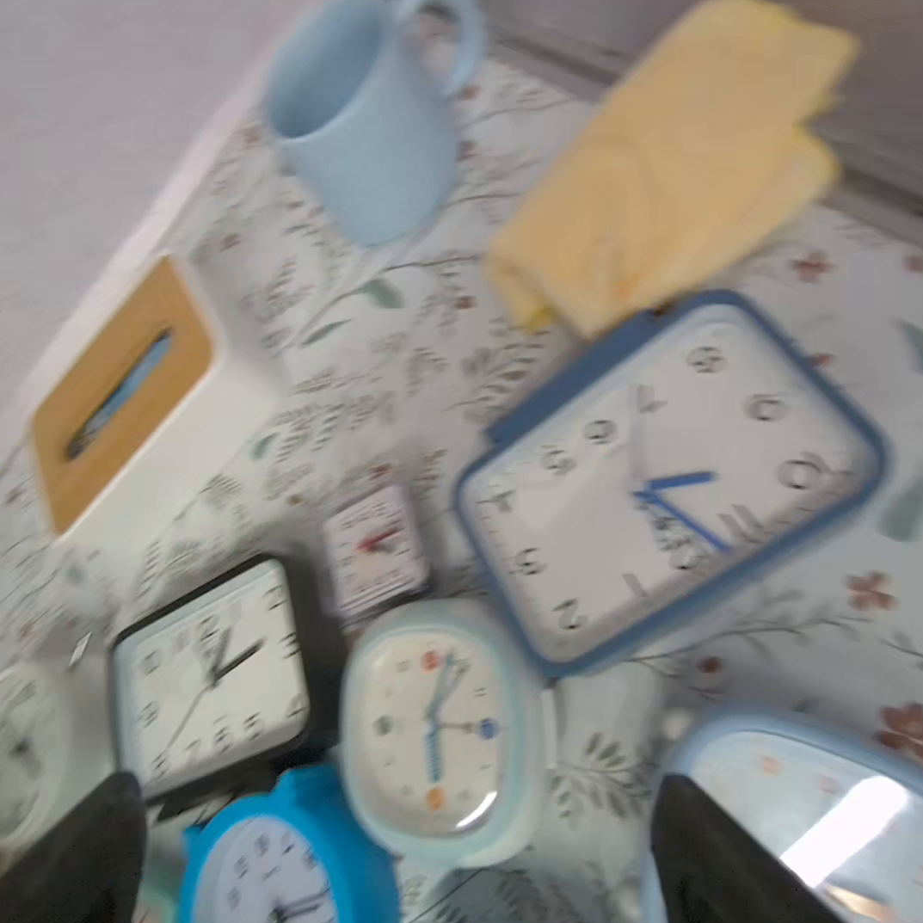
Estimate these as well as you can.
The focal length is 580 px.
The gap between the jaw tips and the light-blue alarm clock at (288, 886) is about 0.235 metres.
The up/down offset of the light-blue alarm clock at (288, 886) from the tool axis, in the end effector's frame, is 0.202 metres down.
